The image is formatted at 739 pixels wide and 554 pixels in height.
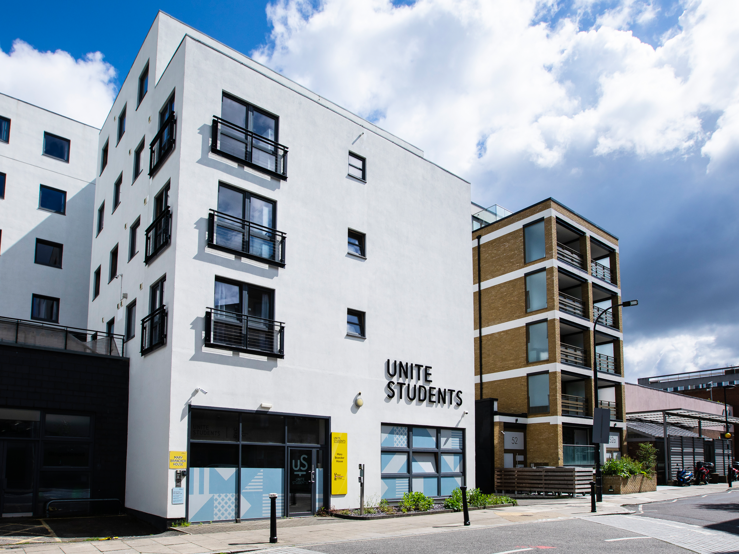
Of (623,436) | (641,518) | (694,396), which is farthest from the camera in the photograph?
(694,396)

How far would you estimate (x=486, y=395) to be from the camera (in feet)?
113

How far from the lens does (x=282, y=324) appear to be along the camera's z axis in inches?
697

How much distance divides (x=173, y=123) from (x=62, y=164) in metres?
15.2

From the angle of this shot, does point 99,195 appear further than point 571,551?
Yes

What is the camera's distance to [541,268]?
32.6 meters

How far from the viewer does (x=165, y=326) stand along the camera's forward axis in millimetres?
16026

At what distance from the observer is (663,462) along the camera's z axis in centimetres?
3818

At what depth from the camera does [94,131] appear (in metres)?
31.4

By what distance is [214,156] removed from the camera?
57.4ft

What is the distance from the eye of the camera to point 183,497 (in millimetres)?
14769

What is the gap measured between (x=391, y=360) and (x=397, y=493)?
14.1ft

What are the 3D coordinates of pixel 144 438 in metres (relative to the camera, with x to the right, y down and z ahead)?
(-6.07, 4.35, 16.51)

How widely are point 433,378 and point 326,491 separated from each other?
19.6 feet

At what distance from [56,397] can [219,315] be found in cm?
514

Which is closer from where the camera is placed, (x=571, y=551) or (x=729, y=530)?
(x=571, y=551)

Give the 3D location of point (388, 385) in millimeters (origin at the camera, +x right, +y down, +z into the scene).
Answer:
(645, 3607, 20099)

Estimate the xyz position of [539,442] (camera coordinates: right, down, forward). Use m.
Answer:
(8.57, 8.30, 30.19)

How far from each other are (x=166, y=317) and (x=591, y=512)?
13992 mm

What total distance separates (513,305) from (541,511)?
16.0 m

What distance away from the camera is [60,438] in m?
16.8

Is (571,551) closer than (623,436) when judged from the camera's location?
Yes

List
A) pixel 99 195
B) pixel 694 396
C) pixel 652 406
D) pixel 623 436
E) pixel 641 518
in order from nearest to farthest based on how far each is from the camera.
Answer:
pixel 641 518
pixel 99 195
pixel 623 436
pixel 652 406
pixel 694 396
